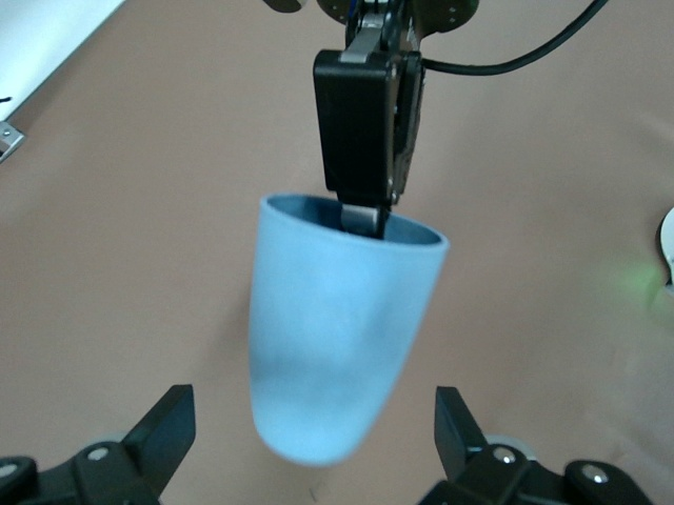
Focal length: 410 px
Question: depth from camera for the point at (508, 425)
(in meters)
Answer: The depth at the point at (508, 425) is 0.598 meters.

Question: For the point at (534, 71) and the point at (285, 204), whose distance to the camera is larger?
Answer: Comparing how far the point at (534, 71) and the point at (285, 204) are from the camera, the farther is the point at (534, 71).

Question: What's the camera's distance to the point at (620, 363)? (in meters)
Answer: The point at (620, 363) lies at roughly 0.632 meters from the camera.

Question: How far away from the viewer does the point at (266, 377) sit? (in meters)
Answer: From the viewpoint of this photo, the point at (266, 377) is 0.302 meters away.

